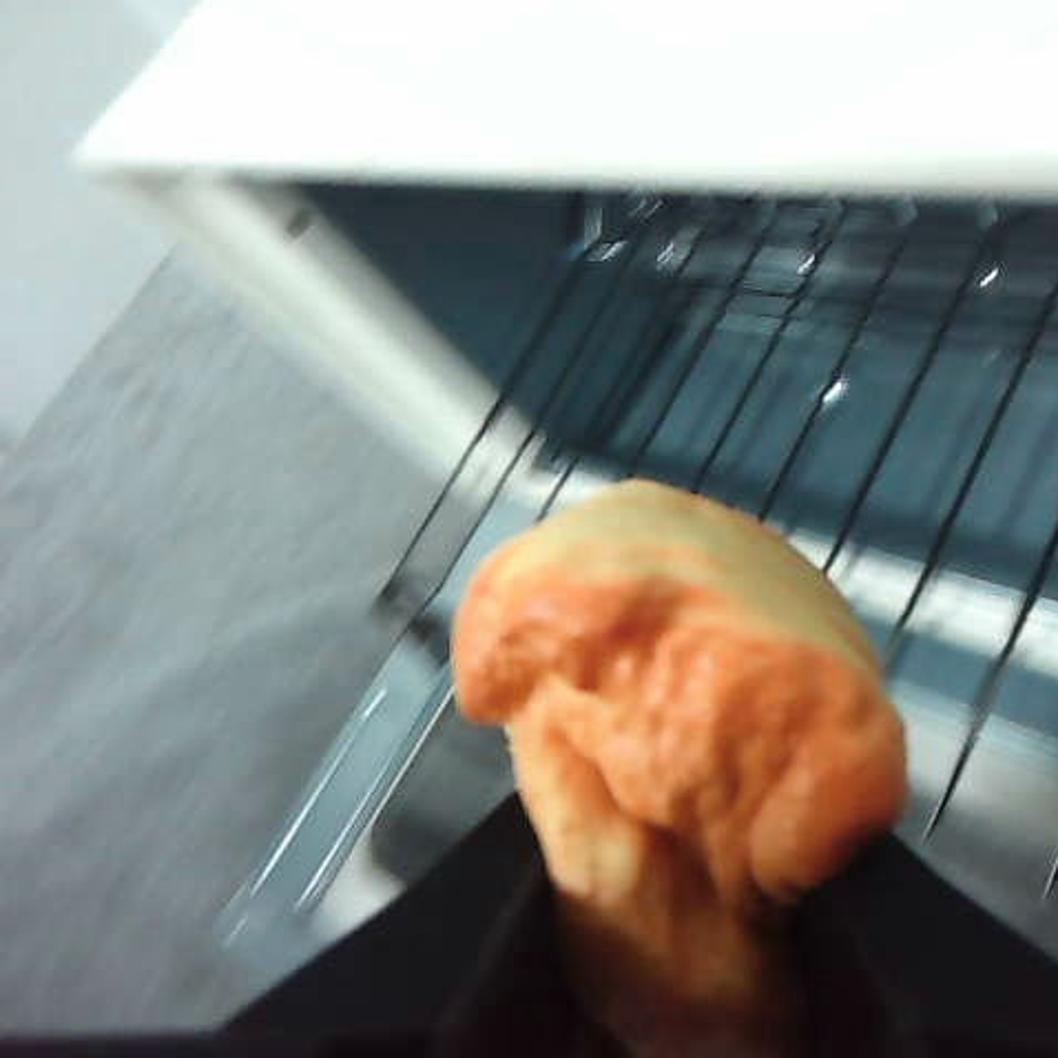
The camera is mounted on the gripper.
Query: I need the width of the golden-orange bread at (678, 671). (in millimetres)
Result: Around 32 mm across.
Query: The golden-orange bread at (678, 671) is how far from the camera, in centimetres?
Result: Looks like 8.1 cm.
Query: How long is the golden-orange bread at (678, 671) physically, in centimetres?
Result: around 4.9 cm
